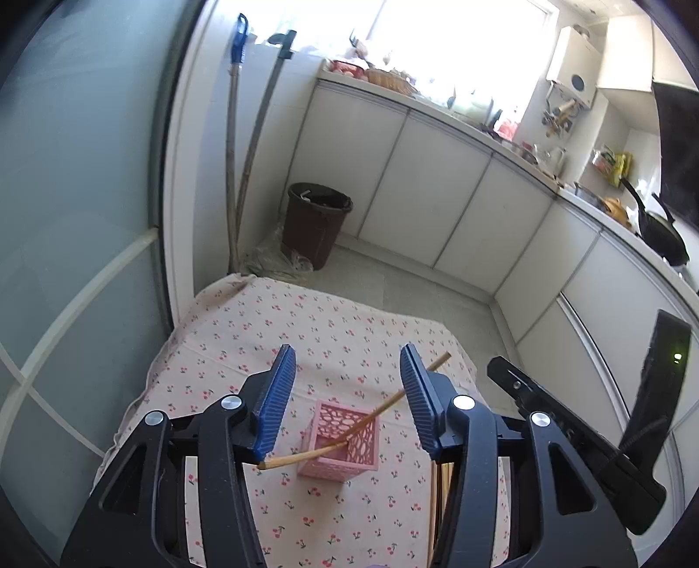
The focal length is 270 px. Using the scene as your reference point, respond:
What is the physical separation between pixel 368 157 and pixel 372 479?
1082 millimetres

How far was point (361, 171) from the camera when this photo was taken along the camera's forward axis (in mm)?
1066

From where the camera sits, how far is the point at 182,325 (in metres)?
0.396

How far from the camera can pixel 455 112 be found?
47.20 inches

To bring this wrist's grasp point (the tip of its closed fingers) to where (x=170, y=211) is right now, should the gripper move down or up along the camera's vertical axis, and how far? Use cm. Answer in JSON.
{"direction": "up", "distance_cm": 12.9}

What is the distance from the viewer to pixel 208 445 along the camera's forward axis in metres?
0.057

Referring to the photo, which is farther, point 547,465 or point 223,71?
point 223,71

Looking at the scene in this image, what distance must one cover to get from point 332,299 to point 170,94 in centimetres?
48.3

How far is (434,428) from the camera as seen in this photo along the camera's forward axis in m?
0.072

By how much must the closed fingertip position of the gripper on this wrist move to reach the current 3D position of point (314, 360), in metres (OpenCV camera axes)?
(-0.059, 0.090, 0.305)

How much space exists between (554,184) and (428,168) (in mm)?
629

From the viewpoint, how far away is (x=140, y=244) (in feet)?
0.830

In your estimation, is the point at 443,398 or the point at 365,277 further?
the point at 365,277

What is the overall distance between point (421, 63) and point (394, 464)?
185.4cm

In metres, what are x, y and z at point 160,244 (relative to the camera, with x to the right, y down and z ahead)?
(-0.251, -0.055, 0.291)

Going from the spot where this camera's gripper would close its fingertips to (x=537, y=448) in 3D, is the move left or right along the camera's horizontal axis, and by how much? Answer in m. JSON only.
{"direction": "right", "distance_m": 0.054}

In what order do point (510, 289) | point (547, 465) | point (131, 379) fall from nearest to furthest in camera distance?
point (547, 465)
point (131, 379)
point (510, 289)

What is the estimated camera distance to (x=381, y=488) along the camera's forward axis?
0.296 m

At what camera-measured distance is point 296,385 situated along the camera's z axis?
0.393m

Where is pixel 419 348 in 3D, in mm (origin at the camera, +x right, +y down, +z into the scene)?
(147, 133, 546)

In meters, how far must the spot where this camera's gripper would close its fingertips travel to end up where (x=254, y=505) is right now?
0.275

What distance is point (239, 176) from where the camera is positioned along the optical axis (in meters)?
0.669

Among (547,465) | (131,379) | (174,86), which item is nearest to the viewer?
(547,465)

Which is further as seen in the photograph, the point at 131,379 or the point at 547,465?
the point at 131,379

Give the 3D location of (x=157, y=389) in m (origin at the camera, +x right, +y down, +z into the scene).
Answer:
(-0.275, 0.150, 0.291)

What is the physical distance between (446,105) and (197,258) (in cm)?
154.5

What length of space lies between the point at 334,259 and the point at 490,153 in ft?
2.782
